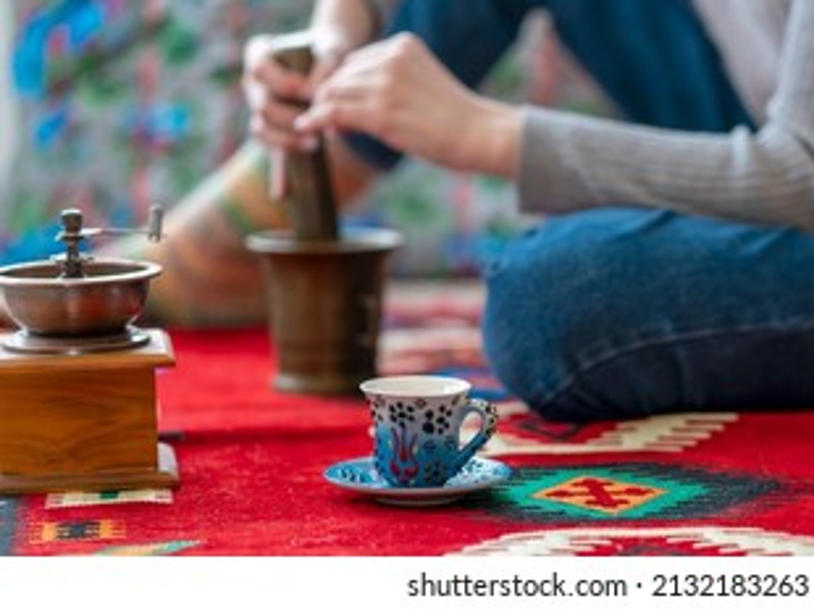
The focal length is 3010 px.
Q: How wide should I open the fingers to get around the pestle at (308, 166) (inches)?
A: 1.2 inches.
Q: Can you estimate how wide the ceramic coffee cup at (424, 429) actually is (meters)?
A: 0.067 meters.
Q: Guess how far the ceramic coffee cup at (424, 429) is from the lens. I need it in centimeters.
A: 187.0 centimeters.
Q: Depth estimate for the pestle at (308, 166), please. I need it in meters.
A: 2.292 meters.
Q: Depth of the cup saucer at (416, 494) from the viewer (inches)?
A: 73.8 inches.
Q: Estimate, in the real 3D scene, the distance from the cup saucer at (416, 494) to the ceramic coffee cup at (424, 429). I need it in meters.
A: 0.042 meters.
